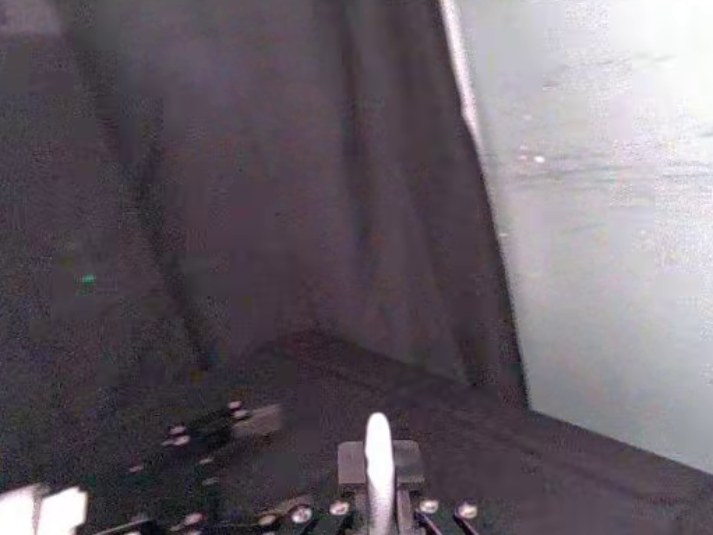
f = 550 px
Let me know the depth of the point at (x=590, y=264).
about 0.764 m
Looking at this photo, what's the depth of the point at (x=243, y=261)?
about 0.799 m
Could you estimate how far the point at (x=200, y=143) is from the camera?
about 0.734 m
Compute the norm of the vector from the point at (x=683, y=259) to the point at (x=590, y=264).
about 0.121 m
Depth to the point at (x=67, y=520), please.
about 0.313 m
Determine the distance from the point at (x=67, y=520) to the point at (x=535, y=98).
about 0.696 m
